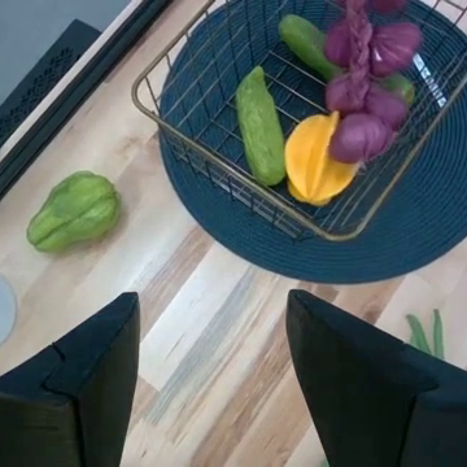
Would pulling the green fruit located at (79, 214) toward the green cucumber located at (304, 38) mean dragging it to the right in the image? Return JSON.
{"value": "yes"}
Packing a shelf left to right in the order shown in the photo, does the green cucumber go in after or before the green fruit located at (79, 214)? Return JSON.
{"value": "after"}
